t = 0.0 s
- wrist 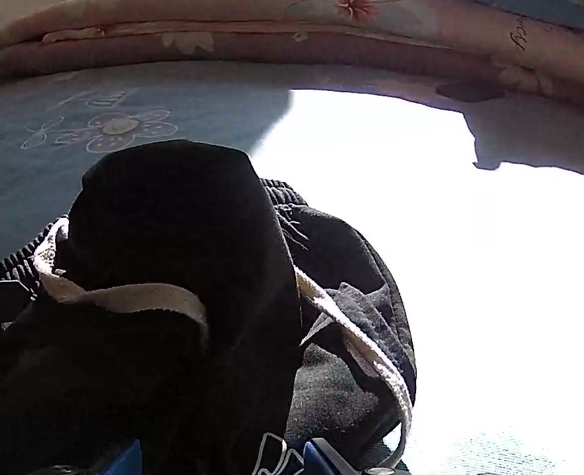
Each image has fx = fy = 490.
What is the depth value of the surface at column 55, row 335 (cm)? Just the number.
15.2
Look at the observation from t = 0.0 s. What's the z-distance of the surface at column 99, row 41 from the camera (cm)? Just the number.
110.4
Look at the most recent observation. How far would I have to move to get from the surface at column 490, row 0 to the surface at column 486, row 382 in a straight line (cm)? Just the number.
85.1
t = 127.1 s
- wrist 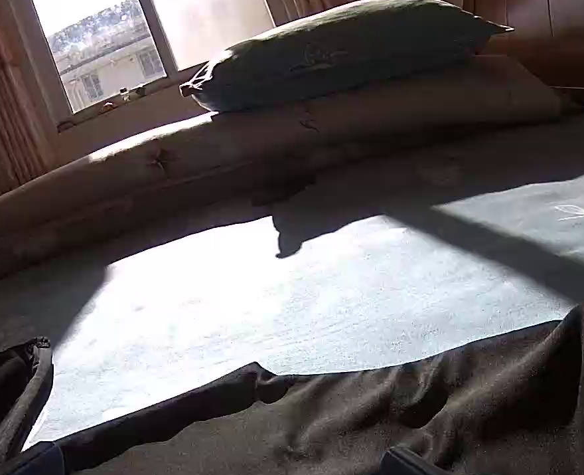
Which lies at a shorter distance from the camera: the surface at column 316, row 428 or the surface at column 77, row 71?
surface at column 316, row 428
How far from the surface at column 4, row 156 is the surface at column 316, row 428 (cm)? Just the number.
274.1
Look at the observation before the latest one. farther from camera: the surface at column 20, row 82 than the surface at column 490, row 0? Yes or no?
yes
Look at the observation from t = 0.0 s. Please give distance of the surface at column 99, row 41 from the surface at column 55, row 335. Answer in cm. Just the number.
115.5
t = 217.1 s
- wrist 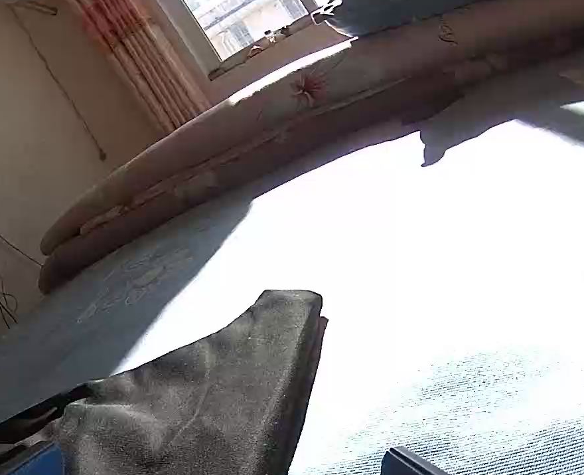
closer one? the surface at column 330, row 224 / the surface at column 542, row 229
surface at column 542, row 229
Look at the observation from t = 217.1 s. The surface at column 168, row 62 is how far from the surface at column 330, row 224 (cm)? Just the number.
240.2
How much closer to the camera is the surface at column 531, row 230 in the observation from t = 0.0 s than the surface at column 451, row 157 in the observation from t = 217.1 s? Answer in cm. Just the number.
15.7
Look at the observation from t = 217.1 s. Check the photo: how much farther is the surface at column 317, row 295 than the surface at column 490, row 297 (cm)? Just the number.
8.5
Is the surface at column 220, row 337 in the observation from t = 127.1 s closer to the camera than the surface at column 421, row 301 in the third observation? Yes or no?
no
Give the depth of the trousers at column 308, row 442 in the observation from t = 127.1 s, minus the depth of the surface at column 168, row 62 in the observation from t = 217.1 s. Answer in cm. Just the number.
-236.1
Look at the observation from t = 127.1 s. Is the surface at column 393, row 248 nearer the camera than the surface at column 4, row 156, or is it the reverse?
surface at column 393, row 248
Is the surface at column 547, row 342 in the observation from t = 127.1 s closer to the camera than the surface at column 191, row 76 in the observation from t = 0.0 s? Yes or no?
yes
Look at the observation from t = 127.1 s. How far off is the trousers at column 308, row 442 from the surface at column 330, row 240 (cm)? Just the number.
37.0
